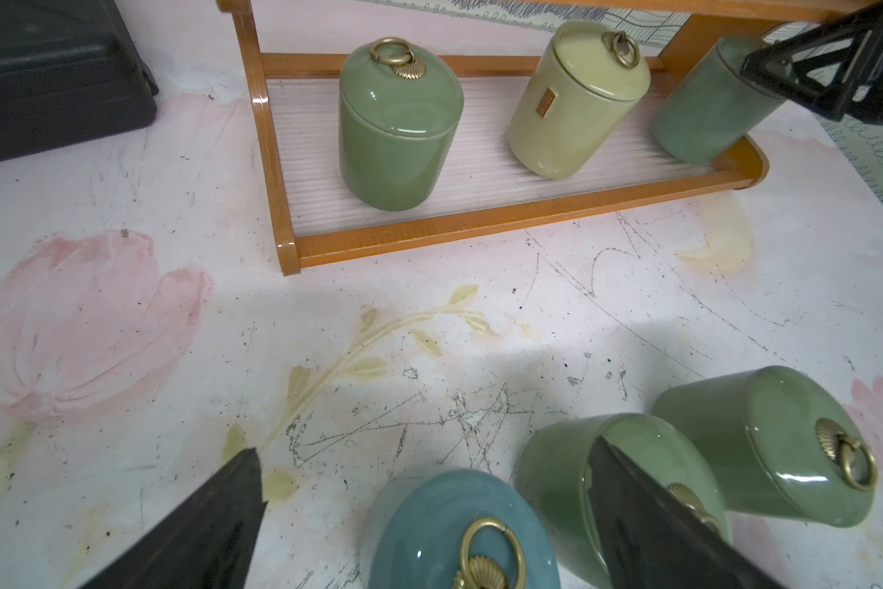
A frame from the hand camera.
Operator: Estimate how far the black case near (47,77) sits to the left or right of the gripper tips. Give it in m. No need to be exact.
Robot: left: 0.22 metres
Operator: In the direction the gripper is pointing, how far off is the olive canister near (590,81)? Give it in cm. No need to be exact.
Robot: around 21 centimetres
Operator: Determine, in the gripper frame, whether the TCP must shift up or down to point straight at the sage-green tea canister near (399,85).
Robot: up
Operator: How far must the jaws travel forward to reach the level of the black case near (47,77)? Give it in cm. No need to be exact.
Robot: around 17 centimetres
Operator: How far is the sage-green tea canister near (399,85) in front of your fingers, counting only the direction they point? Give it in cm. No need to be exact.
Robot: around 15 centimetres
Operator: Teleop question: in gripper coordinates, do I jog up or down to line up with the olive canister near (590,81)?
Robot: up
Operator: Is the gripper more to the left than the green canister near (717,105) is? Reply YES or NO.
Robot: YES
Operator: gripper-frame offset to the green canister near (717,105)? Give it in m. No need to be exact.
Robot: right: 0.27 metres, then up: 0.07 metres, then forward: 0.29 metres
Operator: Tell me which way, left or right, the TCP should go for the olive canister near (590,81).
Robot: right
